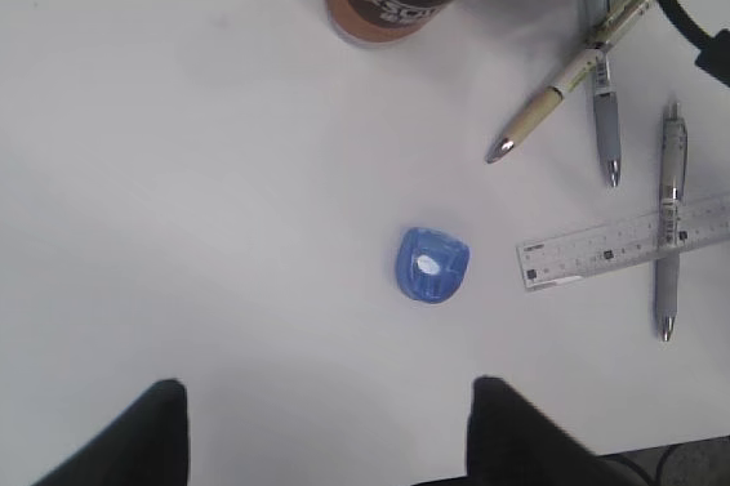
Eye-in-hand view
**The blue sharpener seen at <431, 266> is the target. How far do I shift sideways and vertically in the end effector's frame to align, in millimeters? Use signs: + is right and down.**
59, 57

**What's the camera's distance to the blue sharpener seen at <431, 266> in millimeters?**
350

